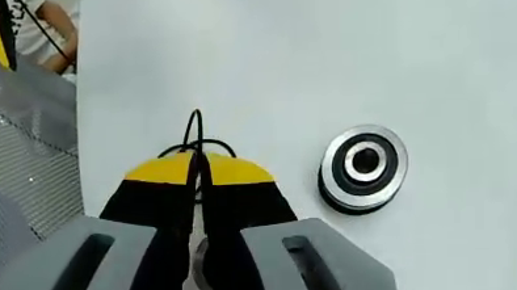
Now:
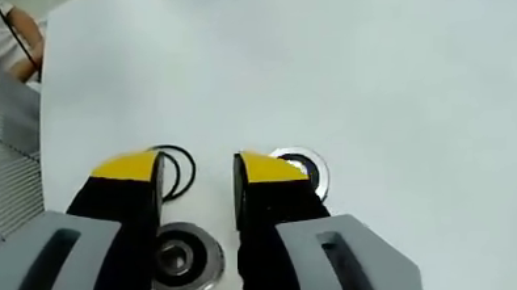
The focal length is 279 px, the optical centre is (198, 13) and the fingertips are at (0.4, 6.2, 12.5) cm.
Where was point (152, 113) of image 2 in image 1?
[192, 97]
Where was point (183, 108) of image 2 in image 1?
[226, 92]
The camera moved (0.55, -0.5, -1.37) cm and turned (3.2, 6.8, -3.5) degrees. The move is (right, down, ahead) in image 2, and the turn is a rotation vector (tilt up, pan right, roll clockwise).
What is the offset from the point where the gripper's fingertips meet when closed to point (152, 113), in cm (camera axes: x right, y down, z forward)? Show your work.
Match in image 1: (192, 97)
Lens distortion: small
Corrected for the turn = (192, 97) rotated by (-3.2, -6.8, 3.5) degrees = (152, 114)
Parallax in y = 114 - 113 = 1 px, too small to triangulate
Estimated depth ≈ 21.1 cm
Right of the camera ≈ -3.7 cm
Down from the camera ≈ 8.0 cm
Offset = (right, down, depth) - fingertips = (-3.7, 8.0, 21.1) - (0.4, 6.2, 12.5) = (-4.1, 1.8, 8.6) cm
Between the fingers? no
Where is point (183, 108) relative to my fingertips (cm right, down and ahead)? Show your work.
Match in image 1: (226, 92)
Lens distortion: small
Corrected for the turn = (226, 92) rotated by (-3.2, -6.8, 3.5) degrees = (188, 109)
Parallax in x = 188 - 183 = 5 px, too small to triangulate
Estimated depth ≈ 20.7 cm
Right of the camera ≈ -1.2 cm
Down from the camera ≈ 7.3 cm
Offset = (right, down, depth) - fingertips = (-1.2, 7.3, 20.7) - (0.4, 6.2, 12.5) = (-1.6, 1.1, 8.2) cm
Between the fingers? no
